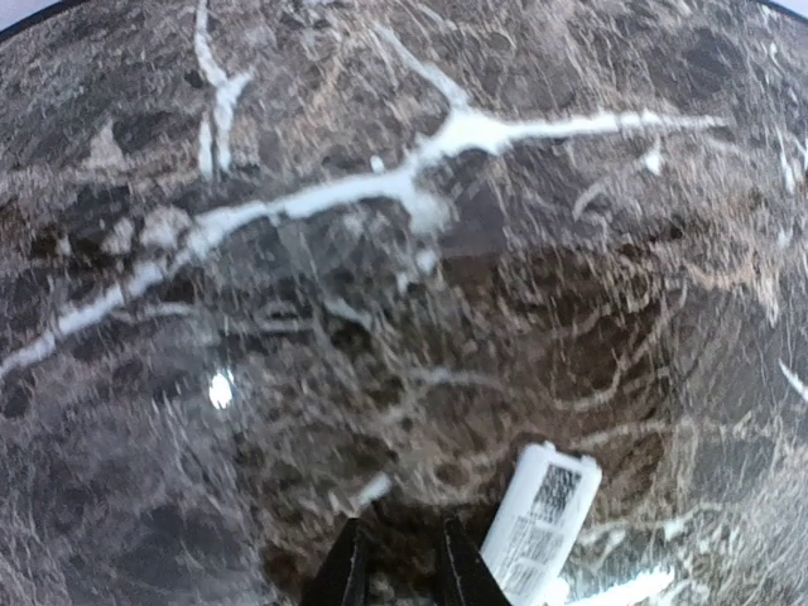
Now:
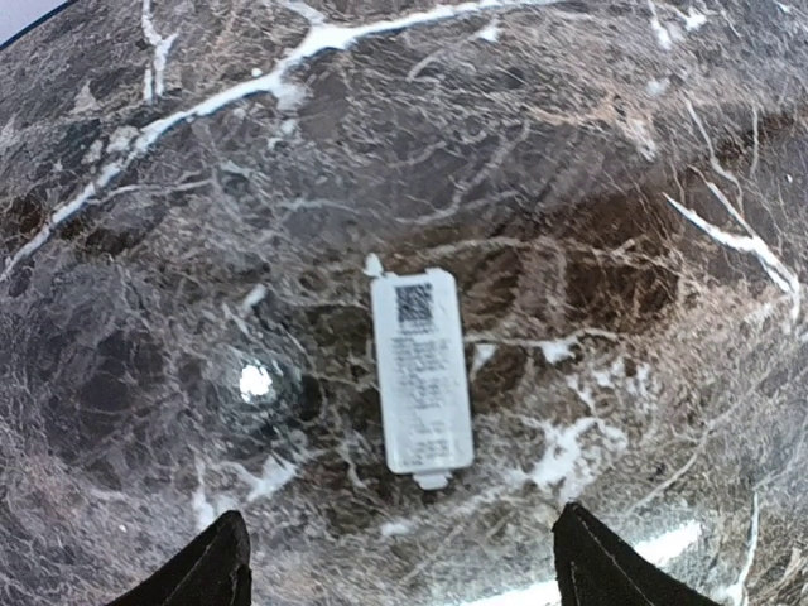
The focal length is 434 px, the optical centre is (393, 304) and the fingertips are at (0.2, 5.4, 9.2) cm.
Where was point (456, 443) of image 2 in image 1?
out of view
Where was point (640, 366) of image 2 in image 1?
[733, 530]
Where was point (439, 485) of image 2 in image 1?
out of view
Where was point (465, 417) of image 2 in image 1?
out of view
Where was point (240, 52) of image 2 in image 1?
[351, 126]
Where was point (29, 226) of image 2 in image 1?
[23, 325]
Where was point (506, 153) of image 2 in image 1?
[665, 324]
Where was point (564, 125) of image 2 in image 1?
[715, 289]
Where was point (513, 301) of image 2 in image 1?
[649, 486]
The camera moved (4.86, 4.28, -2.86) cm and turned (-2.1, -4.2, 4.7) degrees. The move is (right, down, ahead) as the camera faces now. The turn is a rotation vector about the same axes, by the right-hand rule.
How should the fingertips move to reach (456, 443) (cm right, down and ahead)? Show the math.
Match in image 1: out of view, so can't triangulate
Depth by eye: about 11.5 cm
Right of the camera = (x - centre x) * depth / focal length = (456 - 393) * 11.5 / 434 = 1.7 cm
Down from the camera = (y - centre y) * depth / focal length = (443 - 304) * 11.5 / 434 = 3.7 cm
Offset = (right, down, depth) - fingertips = (1.7, 3.7, 11.5) - (0.2, 5.4, 9.2) = (1.5, -1.7, 2.3) cm
Would the fingertips close on that exact spot? no
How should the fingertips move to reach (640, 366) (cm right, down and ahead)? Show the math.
Match in image 1: (733, 530)
Lens distortion: too large to triangulate
Depth by eye: about 12.3 cm
Right of the camera: about 7.9 cm
Down from the camera: about 2.0 cm
Offset = (right, down, depth) - fingertips = (7.9, 2.0, 12.3) - (0.2, 5.4, 9.2) = (7.7, -3.4, 3.1) cm
Would the fingertips close on that exact spot? no
